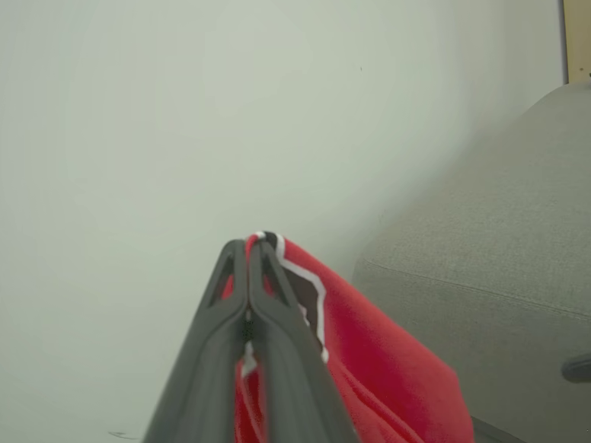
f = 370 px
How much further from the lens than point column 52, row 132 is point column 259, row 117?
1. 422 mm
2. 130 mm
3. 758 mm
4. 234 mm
4
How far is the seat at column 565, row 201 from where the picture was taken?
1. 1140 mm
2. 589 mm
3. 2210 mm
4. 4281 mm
2
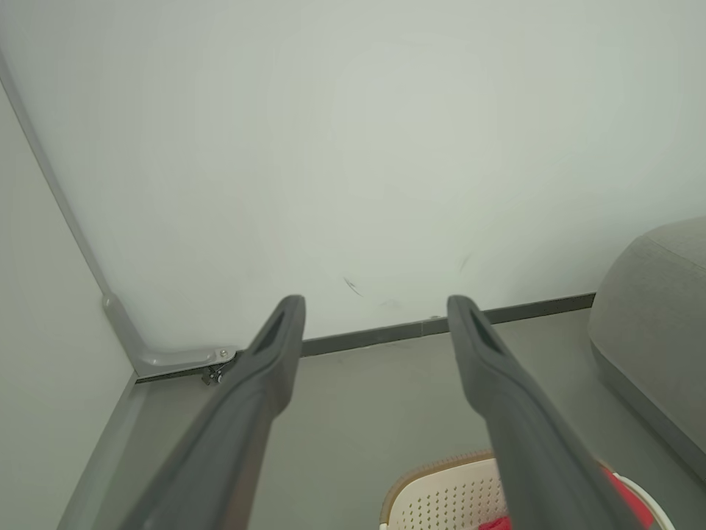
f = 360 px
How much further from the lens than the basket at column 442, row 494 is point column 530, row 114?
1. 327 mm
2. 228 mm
2
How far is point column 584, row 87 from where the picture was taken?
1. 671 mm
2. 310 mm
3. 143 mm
1
